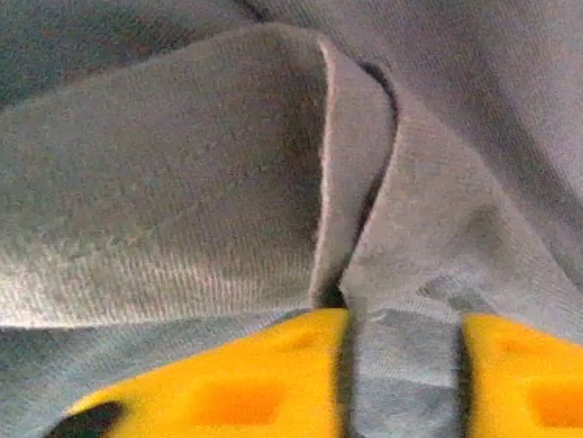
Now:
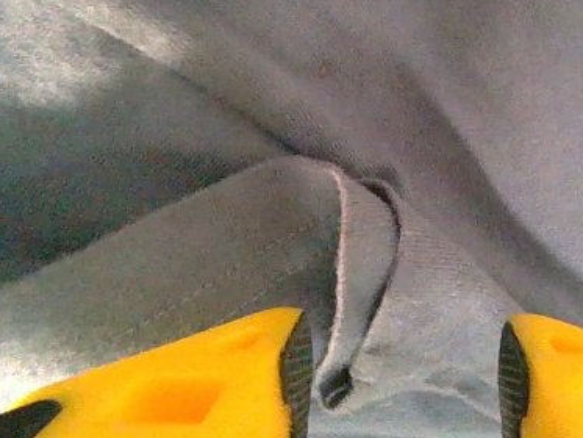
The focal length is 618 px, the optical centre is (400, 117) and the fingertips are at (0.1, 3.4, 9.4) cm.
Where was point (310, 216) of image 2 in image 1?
[290, 94]
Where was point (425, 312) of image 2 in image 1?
[425, 214]
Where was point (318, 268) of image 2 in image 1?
[299, 157]
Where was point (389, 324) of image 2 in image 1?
[384, 229]
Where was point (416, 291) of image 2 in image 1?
[415, 189]
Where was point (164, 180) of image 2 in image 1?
[113, 45]
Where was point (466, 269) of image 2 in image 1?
[473, 170]
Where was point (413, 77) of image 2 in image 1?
out of view
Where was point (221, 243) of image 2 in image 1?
[179, 122]
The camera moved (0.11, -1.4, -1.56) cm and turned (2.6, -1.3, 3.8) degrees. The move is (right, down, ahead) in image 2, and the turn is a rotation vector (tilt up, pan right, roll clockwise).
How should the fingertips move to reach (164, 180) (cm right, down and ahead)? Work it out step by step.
Same point in image 1: (113, 45)
Lens distortion: small
Corrected for the turn = (113, 45) rotated by (-2.6, 1.3, -3.8) degrees = (128, 92)
Shift in y = 92 − 180 = -88 px
Pixels from centre = 92 − 117 = -25 px
Depth = (focal length × move down − pixels from centre × move ahead) / shift = (618 × (-1.4) − (-25) × (-1.56)) / (-88) = (-865.2 − 39) / (-88) = -904.2 / (-88) = 10.3 cm
Right of the camera = (x − centre x) × depth / focal length = (164 − 400) × 10.3 / 618 = -3.9 cm
Down from the camera = (y − centre y) × depth / focal length = (180 − 117) × 10.3 / 618 = 1.1 cm
Offset = (right, down, depth) − fingertips = (-3.9, 1.1, 10.3) − (0.1, 3.4, 9.4) = (-4.0, -2.3, 0.9) cm
Is that point where the fingertips would close? no
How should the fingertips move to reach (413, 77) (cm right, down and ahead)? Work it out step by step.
Same point in image 1: out of view, so can't triangulate
Depth ≈ 12.2 cm
Right of the camera = (x − centre x) × depth / focal length = (413 − 400) × 12.2 / 618 = 0.3 cm
Down from the camera = (y − centre y) × depth / focal length = (77 − 117) × 12.2 / 618 = -0.8 cm
Offset = (right, down, depth) − fingertips = (0.3, -0.8, 12.2) − (0.1, 3.4, 9.4) = (0.2, -4.2, 2.8) cm
Is that point where the fingertips would close? no
